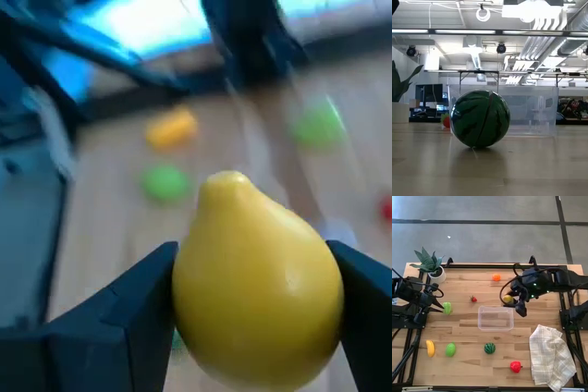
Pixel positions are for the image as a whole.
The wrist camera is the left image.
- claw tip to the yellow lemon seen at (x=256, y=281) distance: 3.2 cm
